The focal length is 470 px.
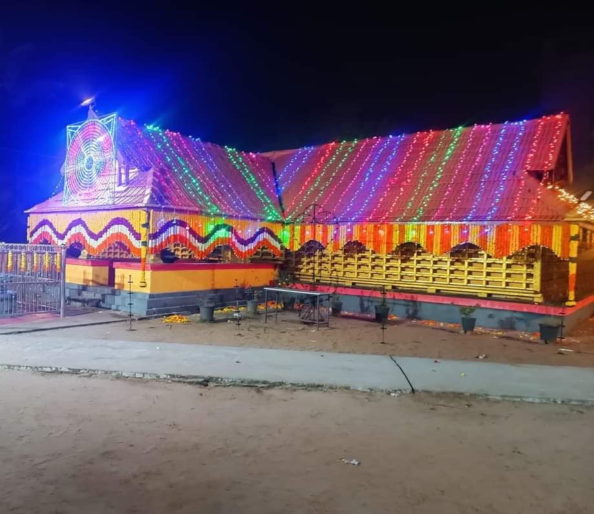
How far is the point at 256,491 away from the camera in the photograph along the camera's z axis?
4.05 meters

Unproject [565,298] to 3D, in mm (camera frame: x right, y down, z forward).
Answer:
(8539, 1324, 14906)

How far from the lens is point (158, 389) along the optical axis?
7.12 meters

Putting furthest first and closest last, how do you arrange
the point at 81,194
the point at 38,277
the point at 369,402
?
1. the point at 81,194
2. the point at 38,277
3. the point at 369,402

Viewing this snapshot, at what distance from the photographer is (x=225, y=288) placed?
16.6 metres

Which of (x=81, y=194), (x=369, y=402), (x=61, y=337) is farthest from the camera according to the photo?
(x=81, y=194)

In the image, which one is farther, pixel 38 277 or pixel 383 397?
pixel 38 277

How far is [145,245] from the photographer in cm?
1415

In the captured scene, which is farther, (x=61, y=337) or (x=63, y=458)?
(x=61, y=337)

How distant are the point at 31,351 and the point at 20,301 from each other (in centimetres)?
495

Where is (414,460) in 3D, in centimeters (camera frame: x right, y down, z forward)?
(121, 208, 481)

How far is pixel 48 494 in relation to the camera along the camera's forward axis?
12.8 feet

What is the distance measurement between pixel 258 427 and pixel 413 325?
9.58m

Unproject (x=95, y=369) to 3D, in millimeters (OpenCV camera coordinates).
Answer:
(-3362, 1887, 7852)

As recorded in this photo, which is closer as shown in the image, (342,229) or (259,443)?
(259,443)

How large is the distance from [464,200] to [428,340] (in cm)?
543

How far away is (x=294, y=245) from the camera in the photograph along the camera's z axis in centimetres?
1881

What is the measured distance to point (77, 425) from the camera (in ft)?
18.2

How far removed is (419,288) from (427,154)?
534cm

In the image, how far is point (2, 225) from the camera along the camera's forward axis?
2930 centimetres

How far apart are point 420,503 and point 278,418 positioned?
239 cm

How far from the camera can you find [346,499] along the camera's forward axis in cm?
398

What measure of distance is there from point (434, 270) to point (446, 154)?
15.0ft
